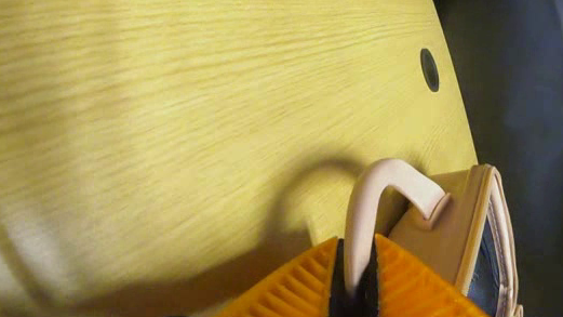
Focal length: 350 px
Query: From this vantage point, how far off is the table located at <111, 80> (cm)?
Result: about 10.4 cm
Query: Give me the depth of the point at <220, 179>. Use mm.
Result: about 138 mm
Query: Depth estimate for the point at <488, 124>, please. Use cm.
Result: about 47.1 cm
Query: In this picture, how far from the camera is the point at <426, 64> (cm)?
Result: about 35.6 cm
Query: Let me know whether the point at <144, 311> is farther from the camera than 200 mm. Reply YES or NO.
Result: NO
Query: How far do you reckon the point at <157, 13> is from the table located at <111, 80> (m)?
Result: about 0.035 m
